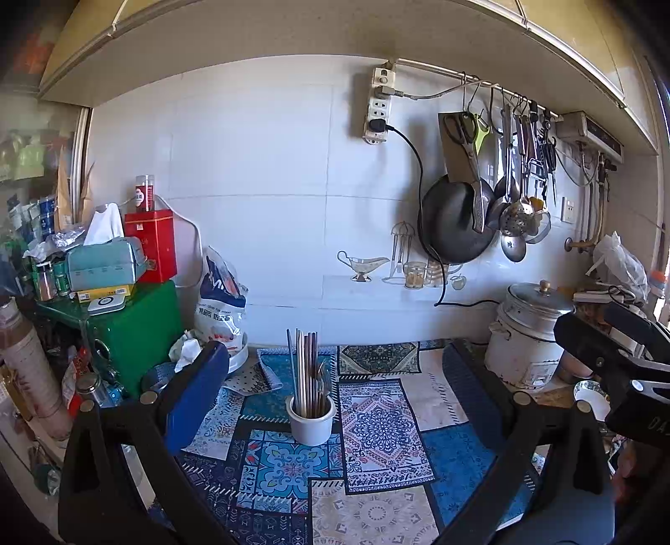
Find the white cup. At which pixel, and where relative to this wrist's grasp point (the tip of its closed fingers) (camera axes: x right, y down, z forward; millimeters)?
(312, 424), offset (-42, 244, 276)

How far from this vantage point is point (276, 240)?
0.634 meters

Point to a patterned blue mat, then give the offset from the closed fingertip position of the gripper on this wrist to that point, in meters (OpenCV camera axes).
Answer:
(377, 453), offset (0.085, 0.336, 0.291)

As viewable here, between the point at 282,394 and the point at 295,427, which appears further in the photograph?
the point at 282,394

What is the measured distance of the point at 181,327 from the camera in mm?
625

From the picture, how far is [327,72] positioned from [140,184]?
1.854ft

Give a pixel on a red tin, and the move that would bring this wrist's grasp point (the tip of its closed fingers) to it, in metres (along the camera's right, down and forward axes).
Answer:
(153,243), offset (-0.465, -0.102, 0.405)

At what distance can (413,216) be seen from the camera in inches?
24.55

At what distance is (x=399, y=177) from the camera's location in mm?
595

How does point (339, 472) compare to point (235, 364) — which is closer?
point (339, 472)

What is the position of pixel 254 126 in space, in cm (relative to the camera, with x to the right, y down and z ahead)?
(-20.1, -35.7, 54.7)

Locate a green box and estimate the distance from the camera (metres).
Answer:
(134, 331), 0.423 metres

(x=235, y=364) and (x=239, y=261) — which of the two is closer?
(x=235, y=364)

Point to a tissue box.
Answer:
[105,260]

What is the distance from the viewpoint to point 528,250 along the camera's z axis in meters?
0.656

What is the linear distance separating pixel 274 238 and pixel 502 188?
1.967 feet

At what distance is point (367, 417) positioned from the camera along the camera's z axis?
1.713ft

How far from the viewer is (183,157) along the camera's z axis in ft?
1.829

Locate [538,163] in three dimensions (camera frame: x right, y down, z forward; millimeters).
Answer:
(532, -280, 474)

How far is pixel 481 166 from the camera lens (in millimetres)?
578

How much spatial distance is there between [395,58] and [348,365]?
0.819 meters

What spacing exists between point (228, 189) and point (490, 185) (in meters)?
0.700
